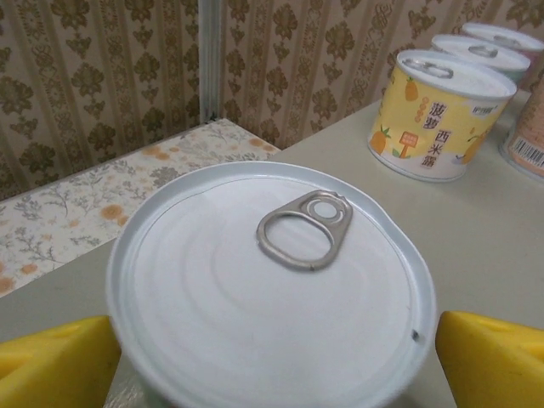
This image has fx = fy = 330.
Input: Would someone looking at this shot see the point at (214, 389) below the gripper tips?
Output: yes
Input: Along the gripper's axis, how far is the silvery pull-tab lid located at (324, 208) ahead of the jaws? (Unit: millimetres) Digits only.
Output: 69
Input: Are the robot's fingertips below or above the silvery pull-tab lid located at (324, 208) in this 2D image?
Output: below
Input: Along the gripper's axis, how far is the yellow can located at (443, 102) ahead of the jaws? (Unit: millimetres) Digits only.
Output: 128
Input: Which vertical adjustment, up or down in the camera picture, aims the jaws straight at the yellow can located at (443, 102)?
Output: up
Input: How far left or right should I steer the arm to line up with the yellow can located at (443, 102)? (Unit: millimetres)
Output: right: 98
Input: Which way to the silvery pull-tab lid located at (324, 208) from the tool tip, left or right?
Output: right
